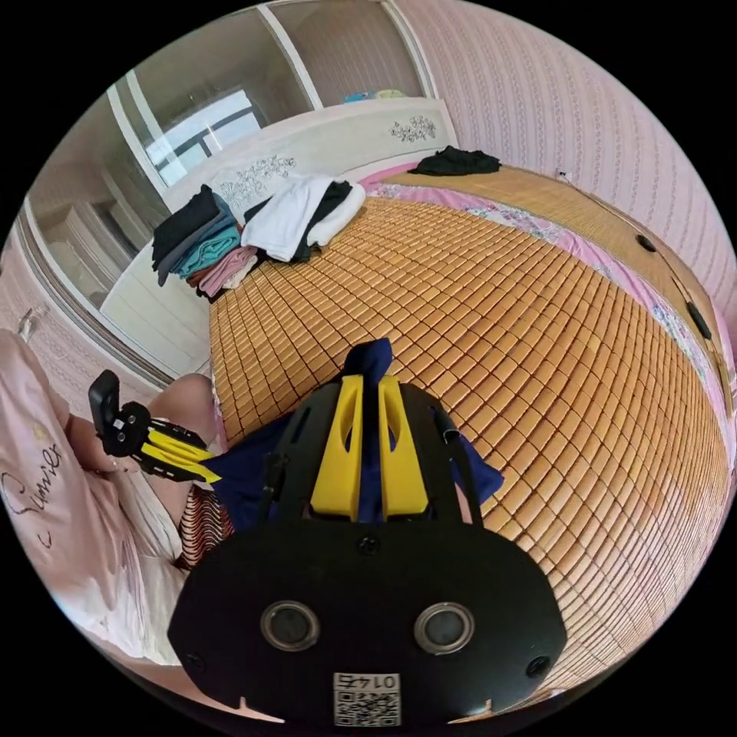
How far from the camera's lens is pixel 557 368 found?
0.217 metres

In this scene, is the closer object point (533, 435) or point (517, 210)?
point (533, 435)

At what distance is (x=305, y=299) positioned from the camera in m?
0.412

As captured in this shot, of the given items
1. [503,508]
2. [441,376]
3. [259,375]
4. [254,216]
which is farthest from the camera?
[254,216]

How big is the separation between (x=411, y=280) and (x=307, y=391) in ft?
0.860

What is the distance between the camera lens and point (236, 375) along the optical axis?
0.363 m

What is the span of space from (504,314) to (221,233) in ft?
2.440

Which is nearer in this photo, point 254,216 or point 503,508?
point 503,508

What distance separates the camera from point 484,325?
27.9 cm

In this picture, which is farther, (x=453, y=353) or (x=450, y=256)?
(x=450, y=256)

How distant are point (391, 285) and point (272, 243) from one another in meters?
0.310

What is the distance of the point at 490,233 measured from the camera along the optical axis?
39.1cm

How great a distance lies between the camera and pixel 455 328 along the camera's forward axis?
29.2 centimetres

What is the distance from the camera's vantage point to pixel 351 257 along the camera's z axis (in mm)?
451

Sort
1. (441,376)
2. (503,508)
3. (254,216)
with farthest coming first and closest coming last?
(254,216) → (441,376) → (503,508)

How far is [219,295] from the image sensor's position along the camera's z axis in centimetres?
59.6

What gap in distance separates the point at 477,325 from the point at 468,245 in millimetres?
233

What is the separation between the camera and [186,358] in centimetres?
117.8

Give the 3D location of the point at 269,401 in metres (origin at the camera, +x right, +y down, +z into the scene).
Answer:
(-0.154, 0.039, 0.311)

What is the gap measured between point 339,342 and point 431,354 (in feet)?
0.463

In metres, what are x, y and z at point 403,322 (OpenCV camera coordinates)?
(0.052, -0.082, 0.321)

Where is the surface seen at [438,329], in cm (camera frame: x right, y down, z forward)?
(10.1, -6.7, 29.9)

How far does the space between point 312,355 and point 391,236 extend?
1.189 ft
